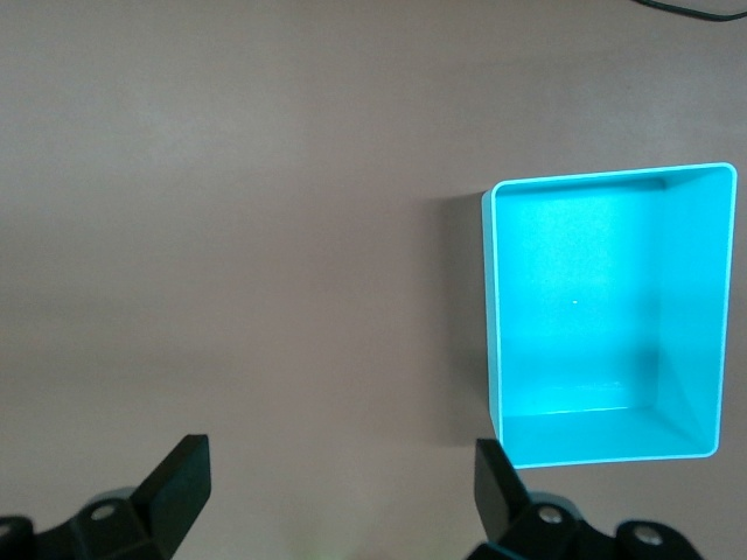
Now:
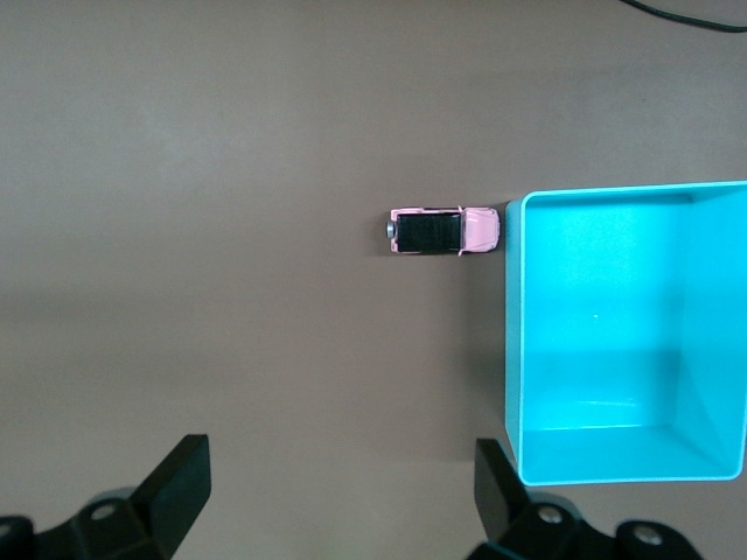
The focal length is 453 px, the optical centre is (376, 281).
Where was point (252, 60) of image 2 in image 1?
[242, 44]
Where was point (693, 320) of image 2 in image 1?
[674, 306]
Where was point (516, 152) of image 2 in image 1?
[501, 138]
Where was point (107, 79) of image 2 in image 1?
[99, 62]
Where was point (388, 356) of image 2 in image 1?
[374, 338]
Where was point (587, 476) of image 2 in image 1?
[565, 457]
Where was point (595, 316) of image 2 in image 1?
[578, 302]
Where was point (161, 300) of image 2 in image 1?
[152, 281]
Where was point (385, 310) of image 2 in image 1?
[372, 293]
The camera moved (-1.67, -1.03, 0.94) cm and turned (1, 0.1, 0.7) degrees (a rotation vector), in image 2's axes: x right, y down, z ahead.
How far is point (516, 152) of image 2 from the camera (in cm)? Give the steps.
Match in image 1: (501, 138)
Lens distortion: small
Corrected for the turn = (501, 138) rotated by (-1, -0.1, -0.7) degrees = (498, 145)
Shift in x = 498 - 516 = -18 px
Pixels from centre = 498 - 376 = 122 px
Depth = (focal length * move right - pixels from centre * move ahead) / shift = (453 * (-1.67) - 122 * 0.94) / (-18) = (-756.51 - 114.68) / (-18) = -871.19 / (-18) = 48.4 cm
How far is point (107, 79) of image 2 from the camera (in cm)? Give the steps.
Match in image 1: (99, 62)
Lens distortion: small
Corrected for the turn = (99, 62) rotated by (-1, -0.1, -0.7) degrees = (98, 75)
Shift in x = 98 - 107 = -9 px, too small to triangulate
Depth by eye ≈ 47.8 cm
